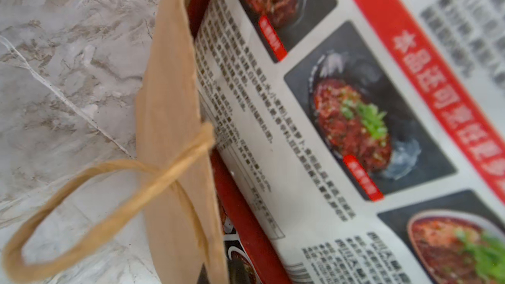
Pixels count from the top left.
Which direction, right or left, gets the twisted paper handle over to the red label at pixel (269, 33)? right
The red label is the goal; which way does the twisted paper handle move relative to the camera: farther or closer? closer
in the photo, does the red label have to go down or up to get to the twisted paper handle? down
